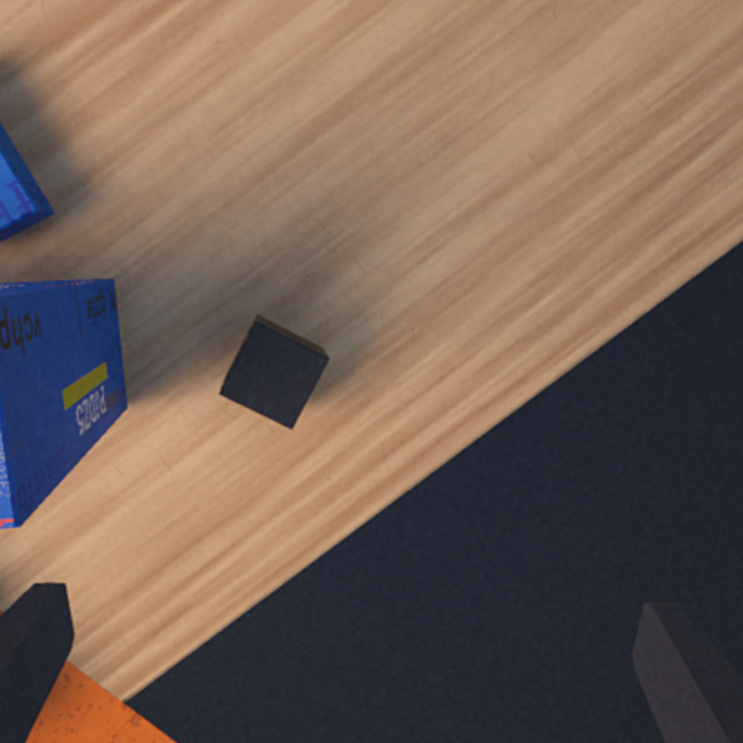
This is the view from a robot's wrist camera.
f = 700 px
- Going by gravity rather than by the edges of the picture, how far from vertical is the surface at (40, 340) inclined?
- 0°
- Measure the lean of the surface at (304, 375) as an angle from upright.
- 90°
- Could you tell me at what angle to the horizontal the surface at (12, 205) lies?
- 0°
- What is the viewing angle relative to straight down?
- 13°
